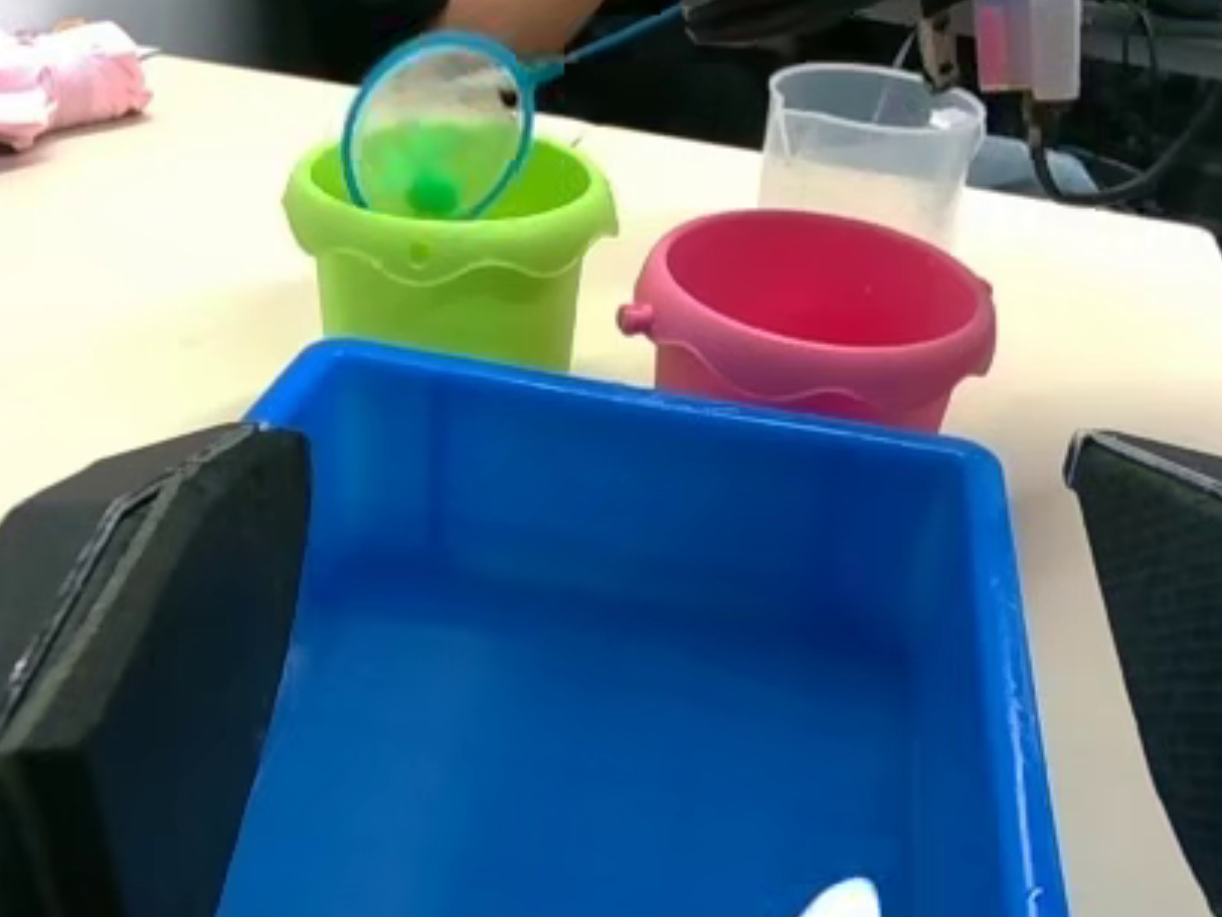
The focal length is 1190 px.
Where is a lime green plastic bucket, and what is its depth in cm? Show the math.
Location: (484, 288)
Opposite edges: (288, 215), (580, 261)
Size in pixels = √((580 - 288)² + (261 - 215)²) = 296 px
Physical size ≈ 9.6 cm
Depth = focal length × physical size / size in pixels = 1190 × 9.6 / 296 = 38.6 cm
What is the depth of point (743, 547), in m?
0.323
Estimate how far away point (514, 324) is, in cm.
39.4
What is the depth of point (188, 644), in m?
0.068
